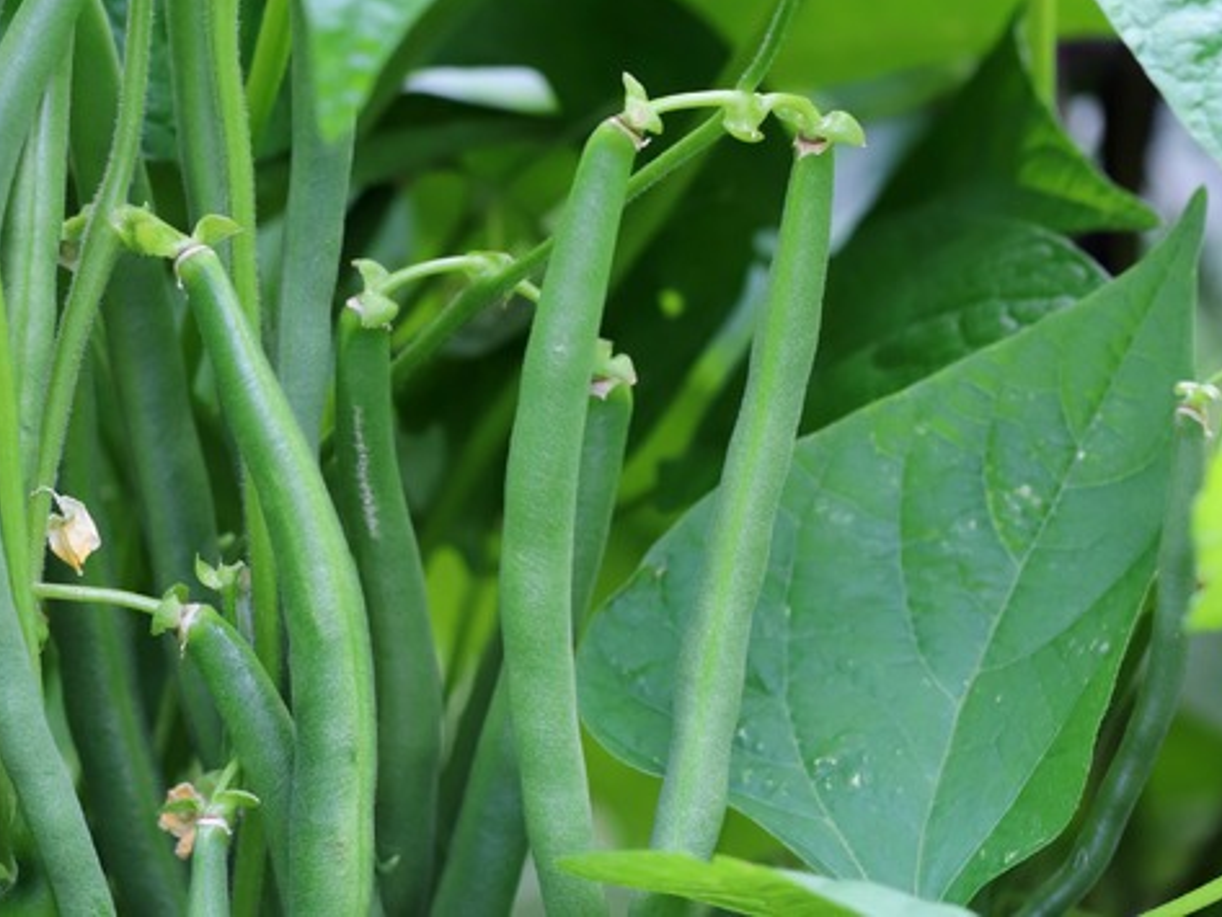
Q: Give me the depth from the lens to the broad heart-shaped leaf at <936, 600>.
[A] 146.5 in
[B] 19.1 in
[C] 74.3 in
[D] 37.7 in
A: [B]
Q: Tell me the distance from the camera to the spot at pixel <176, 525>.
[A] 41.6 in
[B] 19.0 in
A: [B]
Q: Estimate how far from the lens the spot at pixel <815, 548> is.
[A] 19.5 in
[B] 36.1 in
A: [A]
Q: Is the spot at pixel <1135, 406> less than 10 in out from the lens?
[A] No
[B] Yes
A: [A]
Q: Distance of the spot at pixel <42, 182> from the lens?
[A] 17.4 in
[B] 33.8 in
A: [A]
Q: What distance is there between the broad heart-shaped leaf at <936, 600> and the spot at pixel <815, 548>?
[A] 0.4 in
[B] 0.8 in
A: [B]
